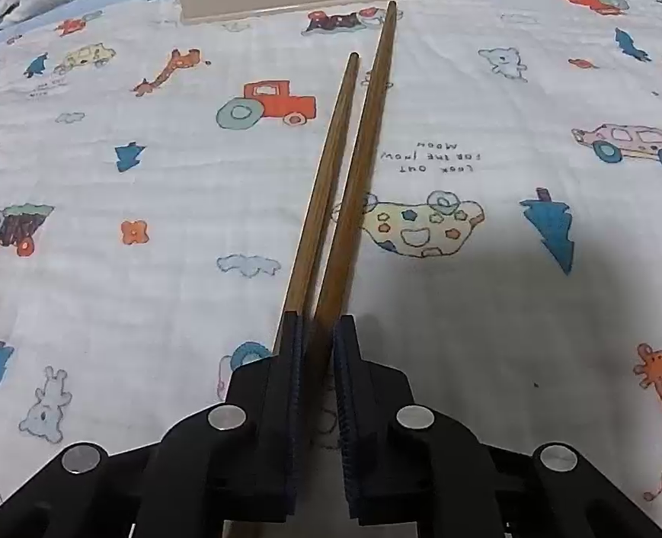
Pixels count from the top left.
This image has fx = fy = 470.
[request] What's the additional depth of the point at [179, 293] compared with the point at [171, 448]?
[reply] 7.8 cm
[request] Give me the depth of the point at [219, 420].
[reply] 8.2 cm
[request] Distance of the point at [385, 314] from the lens?
[reply] 13.9 cm
[request] Compute the depth of the point at [567, 288] in camera coordinates.
[reply] 13.4 cm
